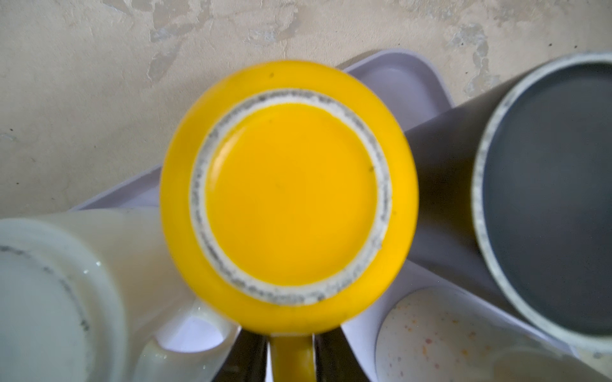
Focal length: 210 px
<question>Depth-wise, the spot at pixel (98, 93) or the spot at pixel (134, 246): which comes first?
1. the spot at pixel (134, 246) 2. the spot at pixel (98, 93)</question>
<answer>1</answer>
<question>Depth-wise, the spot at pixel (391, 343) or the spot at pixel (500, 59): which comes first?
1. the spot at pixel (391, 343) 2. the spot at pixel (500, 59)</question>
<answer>1</answer>
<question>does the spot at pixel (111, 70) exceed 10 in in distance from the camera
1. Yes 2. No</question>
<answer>2</answer>
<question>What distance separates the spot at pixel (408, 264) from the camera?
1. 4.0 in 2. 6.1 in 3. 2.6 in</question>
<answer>2</answer>
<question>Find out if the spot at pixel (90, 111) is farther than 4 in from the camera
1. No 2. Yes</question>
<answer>2</answer>
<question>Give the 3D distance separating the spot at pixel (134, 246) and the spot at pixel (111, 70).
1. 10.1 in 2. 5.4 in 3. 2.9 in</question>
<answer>2</answer>
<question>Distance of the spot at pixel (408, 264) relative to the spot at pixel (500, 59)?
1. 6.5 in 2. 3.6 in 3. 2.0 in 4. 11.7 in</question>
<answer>1</answer>
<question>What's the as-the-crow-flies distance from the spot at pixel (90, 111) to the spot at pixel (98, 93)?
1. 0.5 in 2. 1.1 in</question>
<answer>1</answer>
